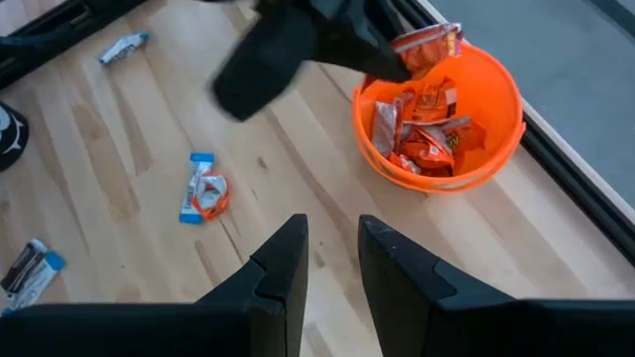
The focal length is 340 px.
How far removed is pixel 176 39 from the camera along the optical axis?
1.746 feet

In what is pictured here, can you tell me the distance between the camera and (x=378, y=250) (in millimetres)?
82

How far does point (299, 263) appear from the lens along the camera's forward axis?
79 mm

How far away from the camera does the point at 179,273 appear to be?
42.3cm

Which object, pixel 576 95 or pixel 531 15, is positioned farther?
pixel 531 15

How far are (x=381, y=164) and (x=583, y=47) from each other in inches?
58.25

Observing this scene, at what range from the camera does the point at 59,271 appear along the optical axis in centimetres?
44.5

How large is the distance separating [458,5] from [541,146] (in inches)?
52.42

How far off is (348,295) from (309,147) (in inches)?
7.39

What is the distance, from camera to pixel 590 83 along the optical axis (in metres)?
1.294

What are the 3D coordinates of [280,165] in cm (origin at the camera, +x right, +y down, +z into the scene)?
(-4.8, -1.6, 44.7)

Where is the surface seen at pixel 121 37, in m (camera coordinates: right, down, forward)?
(-0.322, -0.232, 0.550)

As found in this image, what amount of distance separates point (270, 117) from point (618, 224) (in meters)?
0.417

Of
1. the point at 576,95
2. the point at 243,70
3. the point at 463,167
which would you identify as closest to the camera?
the point at 243,70

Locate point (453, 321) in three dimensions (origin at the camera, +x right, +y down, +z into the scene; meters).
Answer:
(0.020, 0.021, 0.051)

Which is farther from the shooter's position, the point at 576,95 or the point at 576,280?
the point at 576,95

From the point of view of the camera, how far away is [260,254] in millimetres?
77

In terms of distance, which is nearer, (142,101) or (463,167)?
(463,167)

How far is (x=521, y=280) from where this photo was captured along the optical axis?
370mm

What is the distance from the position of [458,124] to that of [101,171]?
1.560ft

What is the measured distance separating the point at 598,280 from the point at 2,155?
77.6cm

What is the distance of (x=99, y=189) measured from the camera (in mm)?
474

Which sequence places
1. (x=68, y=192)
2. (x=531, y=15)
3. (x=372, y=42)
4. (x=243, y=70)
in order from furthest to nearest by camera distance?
1. (x=531, y=15)
2. (x=68, y=192)
3. (x=372, y=42)
4. (x=243, y=70)
